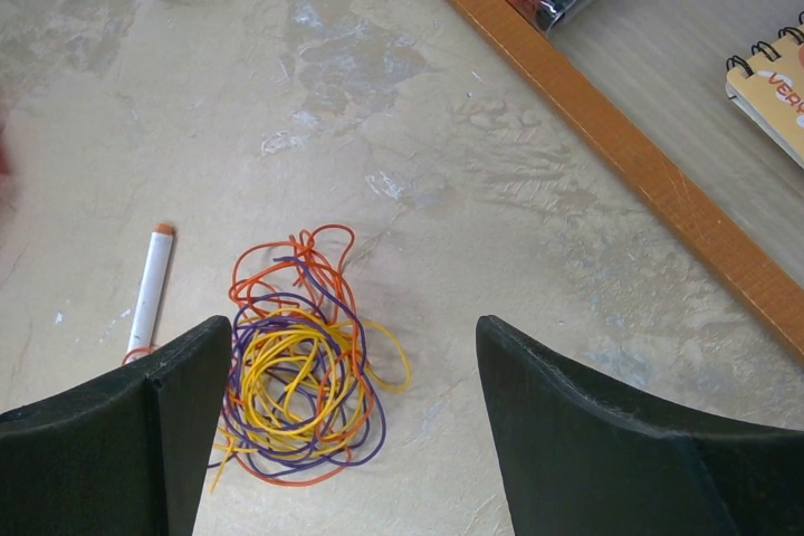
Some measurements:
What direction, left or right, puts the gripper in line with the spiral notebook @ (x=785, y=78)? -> right
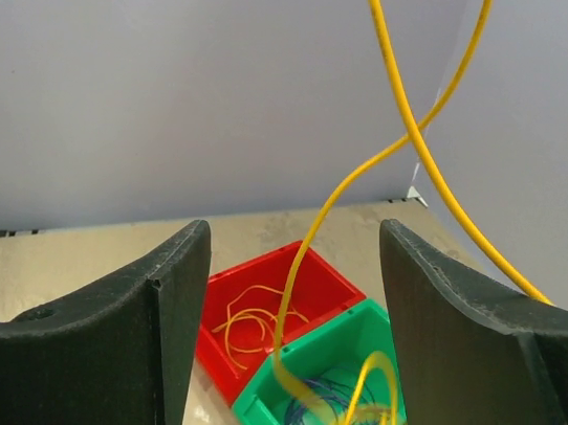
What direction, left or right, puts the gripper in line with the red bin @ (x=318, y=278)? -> right
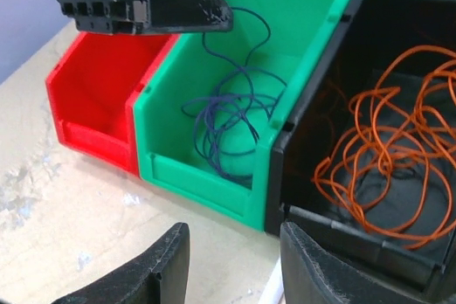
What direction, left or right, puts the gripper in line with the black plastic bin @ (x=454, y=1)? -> right
